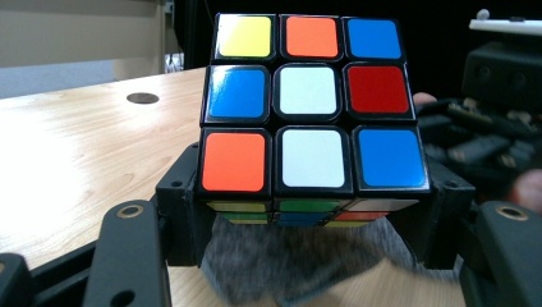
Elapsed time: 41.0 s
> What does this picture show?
A scrambled colour-tiled puzzle cube is held between the black jaws of a gripper above a light wooden surface, with a blurry grey patch below it and dark clutter in the background.
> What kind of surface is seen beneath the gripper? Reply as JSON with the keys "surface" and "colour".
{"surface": "wooden tabletop", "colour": "light brown"}
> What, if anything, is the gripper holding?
It is holding a puzzle cube with coloured tiles.
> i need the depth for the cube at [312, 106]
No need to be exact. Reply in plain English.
The camera sees the cube at [312, 106] at a depth of 8 centimeters.
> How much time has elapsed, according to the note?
The elapsed time is 41.0 seconds.
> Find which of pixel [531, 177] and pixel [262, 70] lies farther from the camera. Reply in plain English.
Checking pixel [531, 177] against pixel [262, 70], the farther from the camera turns out to be pixel [531, 177].
